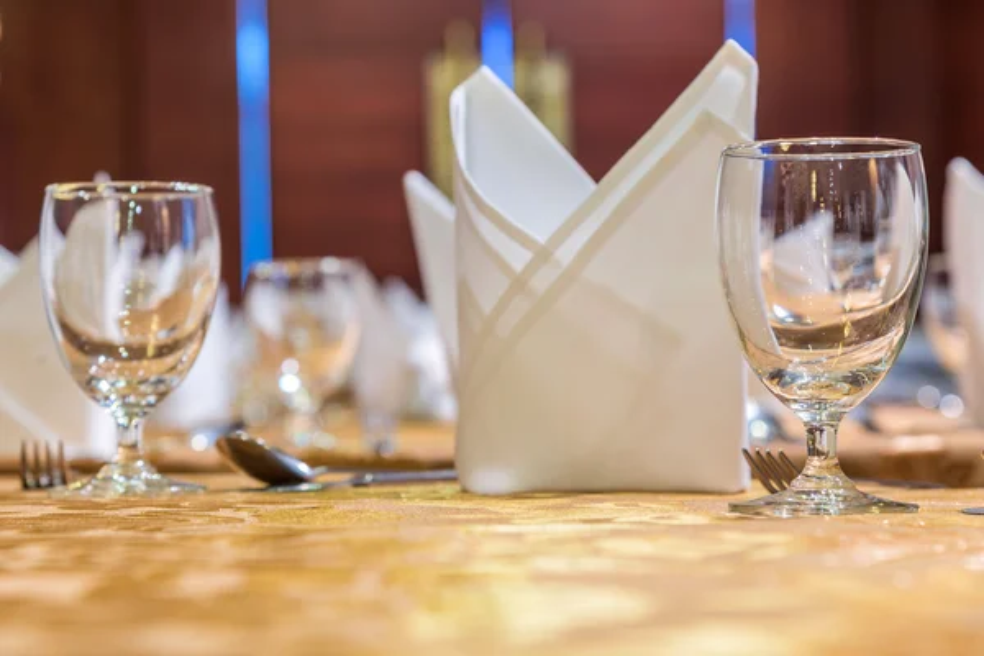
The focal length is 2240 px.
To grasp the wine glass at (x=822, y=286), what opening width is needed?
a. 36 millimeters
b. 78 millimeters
b.
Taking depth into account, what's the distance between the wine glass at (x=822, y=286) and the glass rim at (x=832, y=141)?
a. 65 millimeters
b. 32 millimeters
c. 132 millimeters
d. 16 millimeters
a.
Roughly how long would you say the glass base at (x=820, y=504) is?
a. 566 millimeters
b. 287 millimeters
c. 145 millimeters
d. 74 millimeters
d.
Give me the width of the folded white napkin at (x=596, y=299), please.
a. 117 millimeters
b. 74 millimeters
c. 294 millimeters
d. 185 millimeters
a.
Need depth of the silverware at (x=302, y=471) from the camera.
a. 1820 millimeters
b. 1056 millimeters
b.
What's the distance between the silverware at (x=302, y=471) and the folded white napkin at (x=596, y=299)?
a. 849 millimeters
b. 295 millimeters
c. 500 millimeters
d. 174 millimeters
d.
